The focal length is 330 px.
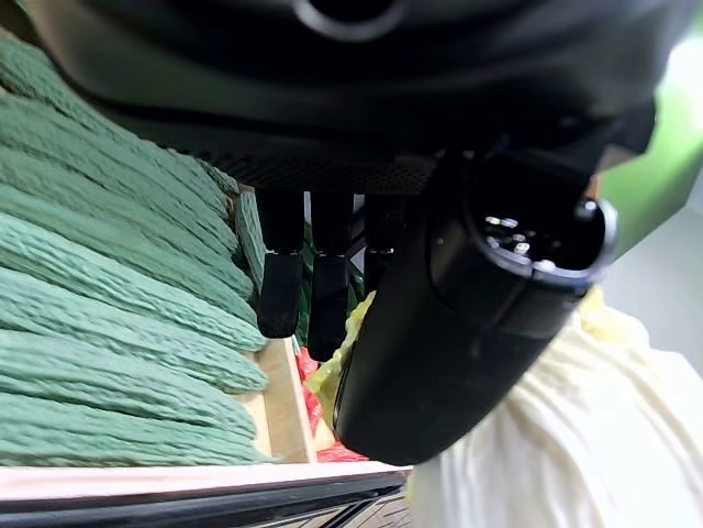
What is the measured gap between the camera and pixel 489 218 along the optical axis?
56mm

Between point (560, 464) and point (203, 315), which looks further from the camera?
point (203, 315)

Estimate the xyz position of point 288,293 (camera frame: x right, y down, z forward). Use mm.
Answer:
(-36, 7, 151)

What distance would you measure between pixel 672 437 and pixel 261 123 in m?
0.118

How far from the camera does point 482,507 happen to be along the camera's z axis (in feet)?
0.254

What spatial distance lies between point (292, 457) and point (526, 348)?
0.375 meters

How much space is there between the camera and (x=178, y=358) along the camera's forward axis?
0.980 ft

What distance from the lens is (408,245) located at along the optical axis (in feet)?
0.203

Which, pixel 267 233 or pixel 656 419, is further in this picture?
pixel 267 233

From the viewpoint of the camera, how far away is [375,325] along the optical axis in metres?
0.072

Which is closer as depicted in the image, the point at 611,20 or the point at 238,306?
the point at 611,20

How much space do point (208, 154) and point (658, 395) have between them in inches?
4.92

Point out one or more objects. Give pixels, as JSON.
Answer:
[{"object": "cabbage", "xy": [548, 441]}]

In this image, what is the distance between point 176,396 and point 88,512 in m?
0.095

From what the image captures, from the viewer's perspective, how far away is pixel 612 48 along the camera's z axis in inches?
1.58

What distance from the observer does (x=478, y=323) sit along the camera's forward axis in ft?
0.184

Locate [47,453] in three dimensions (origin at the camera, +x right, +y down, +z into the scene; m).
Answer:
(-0.179, 0.099, 0.185)

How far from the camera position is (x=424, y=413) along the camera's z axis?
7.2 centimetres
